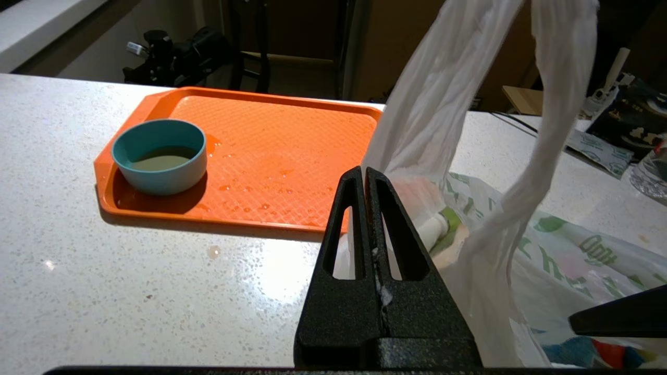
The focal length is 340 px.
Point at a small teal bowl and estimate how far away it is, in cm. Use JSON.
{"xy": [168, 137], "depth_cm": 48.3}
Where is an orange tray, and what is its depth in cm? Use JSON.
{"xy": [285, 142], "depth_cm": 55.2}
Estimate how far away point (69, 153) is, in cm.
47.9
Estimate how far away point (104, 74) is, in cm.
105.2
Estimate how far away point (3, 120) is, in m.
0.52
